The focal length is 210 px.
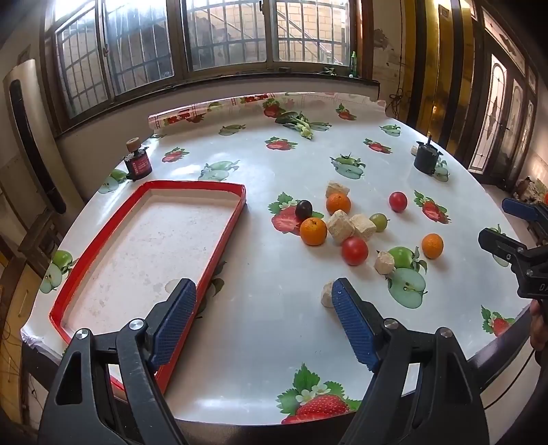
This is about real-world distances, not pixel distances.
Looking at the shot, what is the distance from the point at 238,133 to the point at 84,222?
45.8 centimetres

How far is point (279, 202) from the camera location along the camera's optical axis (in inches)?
12.77

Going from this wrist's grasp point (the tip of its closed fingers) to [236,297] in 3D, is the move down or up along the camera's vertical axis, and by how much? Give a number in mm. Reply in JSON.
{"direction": "down", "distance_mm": 44}

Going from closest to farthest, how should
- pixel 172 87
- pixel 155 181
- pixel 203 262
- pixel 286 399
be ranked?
pixel 286 399, pixel 203 262, pixel 155 181, pixel 172 87

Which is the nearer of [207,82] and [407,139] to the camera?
[407,139]

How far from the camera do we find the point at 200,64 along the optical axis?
3.877ft

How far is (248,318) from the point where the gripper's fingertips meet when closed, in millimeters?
92

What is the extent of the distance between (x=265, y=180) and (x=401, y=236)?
24.7cm

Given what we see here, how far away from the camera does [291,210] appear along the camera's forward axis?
0.31 meters

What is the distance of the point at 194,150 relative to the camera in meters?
0.50

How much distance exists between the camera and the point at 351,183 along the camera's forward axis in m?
0.35

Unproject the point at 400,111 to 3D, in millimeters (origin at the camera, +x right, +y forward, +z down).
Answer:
(1049, 1194, -869)

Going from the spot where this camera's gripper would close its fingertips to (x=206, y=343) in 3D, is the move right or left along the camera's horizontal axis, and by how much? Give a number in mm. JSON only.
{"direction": "left", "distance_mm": 56}

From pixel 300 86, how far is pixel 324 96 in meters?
0.73

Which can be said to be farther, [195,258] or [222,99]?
[222,99]

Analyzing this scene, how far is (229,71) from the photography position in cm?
117.8

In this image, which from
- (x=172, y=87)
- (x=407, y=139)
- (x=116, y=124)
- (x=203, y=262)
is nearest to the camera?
(x=203, y=262)

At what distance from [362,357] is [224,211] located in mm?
275

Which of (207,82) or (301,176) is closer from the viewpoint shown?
(301,176)

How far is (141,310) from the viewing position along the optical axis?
19.7 centimetres

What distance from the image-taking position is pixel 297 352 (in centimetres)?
17.0

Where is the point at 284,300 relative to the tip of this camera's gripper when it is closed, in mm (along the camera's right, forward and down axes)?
(22, 81, 44)

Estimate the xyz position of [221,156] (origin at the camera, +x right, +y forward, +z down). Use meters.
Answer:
(-0.095, 0.454, -0.153)

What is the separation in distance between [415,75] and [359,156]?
132.5 centimetres

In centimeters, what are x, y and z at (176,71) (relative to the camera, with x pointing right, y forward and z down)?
(-62.4, 113.5, -110.6)

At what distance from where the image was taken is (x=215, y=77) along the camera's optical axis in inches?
44.76

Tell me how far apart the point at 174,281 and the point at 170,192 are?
0.19 m
